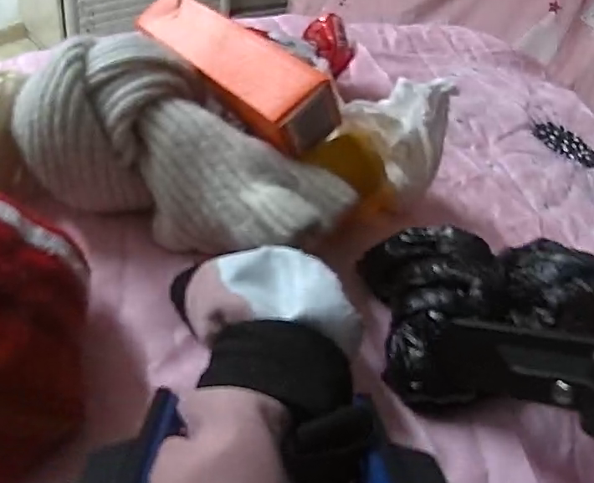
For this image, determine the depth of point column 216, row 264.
13.4 cm.

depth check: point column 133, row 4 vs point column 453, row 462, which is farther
Point column 133, row 4.

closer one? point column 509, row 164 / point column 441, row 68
Point column 509, row 164.

